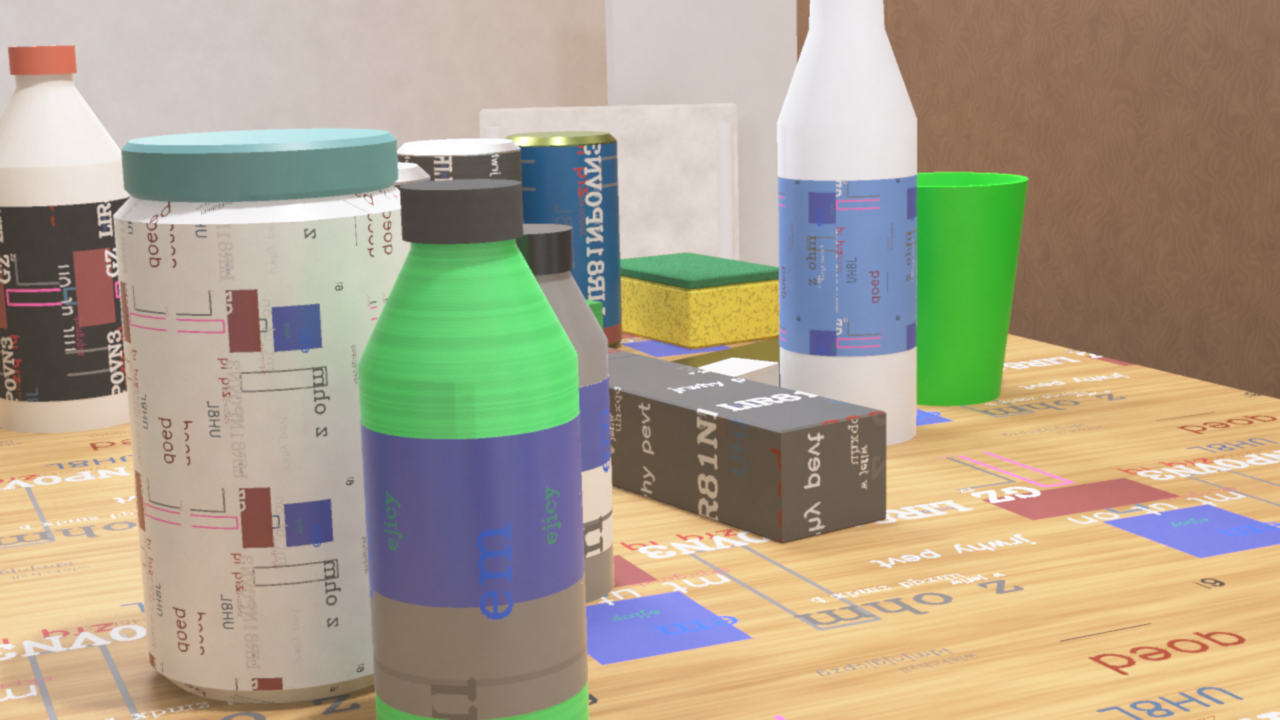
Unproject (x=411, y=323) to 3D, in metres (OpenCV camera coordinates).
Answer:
(-0.055, -0.009, 0.431)

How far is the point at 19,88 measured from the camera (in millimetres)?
838

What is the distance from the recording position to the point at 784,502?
24.84 inches

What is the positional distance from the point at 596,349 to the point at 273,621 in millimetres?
139

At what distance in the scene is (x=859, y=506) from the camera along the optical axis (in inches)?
25.67

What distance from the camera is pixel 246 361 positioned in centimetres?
47.1

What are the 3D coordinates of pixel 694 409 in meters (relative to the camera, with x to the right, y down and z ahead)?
(0.020, 0.018, 0.667)

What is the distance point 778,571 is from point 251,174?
233 mm

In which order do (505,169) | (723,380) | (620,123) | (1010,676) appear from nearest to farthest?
(1010,676)
(723,380)
(505,169)
(620,123)

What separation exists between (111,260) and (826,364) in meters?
0.341

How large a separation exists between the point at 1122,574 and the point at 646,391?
199 millimetres

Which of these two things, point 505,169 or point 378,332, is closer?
point 378,332

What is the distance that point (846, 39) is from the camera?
0.755 meters

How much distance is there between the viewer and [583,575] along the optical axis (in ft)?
1.502

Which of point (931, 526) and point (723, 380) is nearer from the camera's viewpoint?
point (931, 526)

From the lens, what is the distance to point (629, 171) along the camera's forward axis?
2941 mm

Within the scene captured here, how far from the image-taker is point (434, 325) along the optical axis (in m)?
0.428
